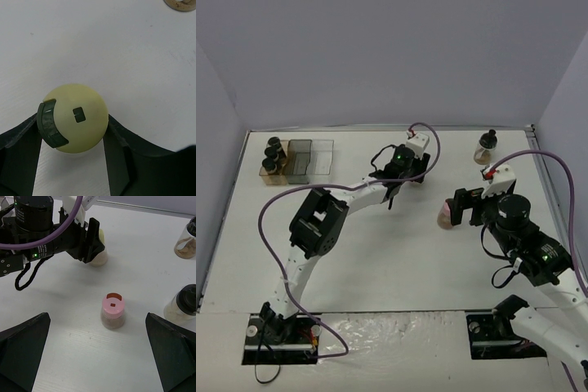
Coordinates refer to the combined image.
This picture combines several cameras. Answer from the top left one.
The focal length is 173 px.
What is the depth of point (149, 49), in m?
0.245
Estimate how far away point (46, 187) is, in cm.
19.2
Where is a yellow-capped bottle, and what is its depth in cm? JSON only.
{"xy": [77, 117], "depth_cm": 11.3}
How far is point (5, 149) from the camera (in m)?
0.075
